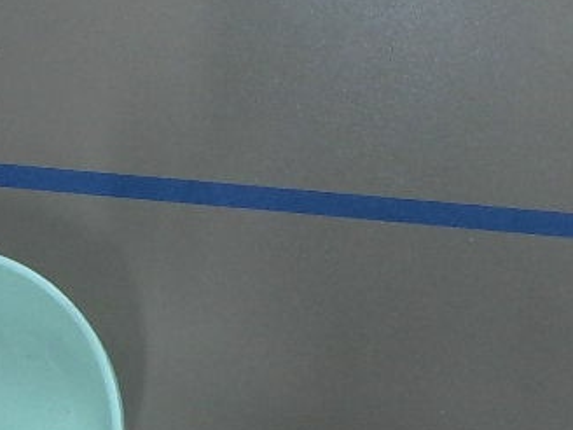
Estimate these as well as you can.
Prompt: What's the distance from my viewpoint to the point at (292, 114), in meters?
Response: Roughly 0.346 meters.

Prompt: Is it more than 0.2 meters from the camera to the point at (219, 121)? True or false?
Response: True

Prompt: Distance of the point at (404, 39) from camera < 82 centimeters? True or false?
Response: True

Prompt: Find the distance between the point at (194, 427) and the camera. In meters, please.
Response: Depth: 0.326 meters.

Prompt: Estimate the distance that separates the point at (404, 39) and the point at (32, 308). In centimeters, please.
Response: It's about 19.0 centimeters.

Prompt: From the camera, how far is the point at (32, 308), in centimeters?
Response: Approximately 29.7 centimeters.

